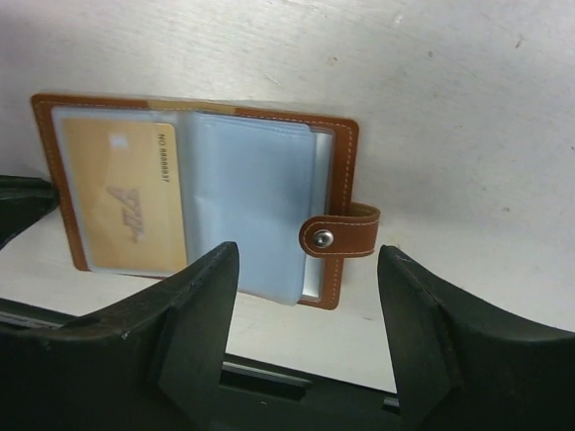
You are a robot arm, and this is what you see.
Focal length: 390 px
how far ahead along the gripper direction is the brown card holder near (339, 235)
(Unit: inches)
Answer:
0.8 inches
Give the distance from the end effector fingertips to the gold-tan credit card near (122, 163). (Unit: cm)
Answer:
11.3 centimetres
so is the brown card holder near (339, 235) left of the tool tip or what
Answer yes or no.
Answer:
No
